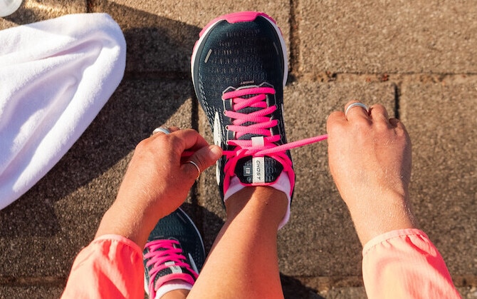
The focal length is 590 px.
**Give me the depth of the running shoe at pixel [245, 97].**
Somewhere near 64.2 cm.

**Distance between the running shoe at pixel [245, 97] and the pink shoelace at pixel [257, 130] please**
Looks like 4.5 cm.

**What's the camera depth reading for the white sock at pixel [276, 185]?**
I'd estimate 58.6 cm.

**Quick one: depth of the pink shoelace at pixel [257, 130]?**
Around 61.9 cm.

**What's the distance to the spot at [149, 195] from the camera position?**
Approximately 52.7 cm.

**Any idea how far the spot at [149, 195] is from the white sock at pixel [276, 185]?**
Around 13.1 cm, point to point.

**Give me the depth of the spot at [406, 73].**
68.2 cm, roughly.

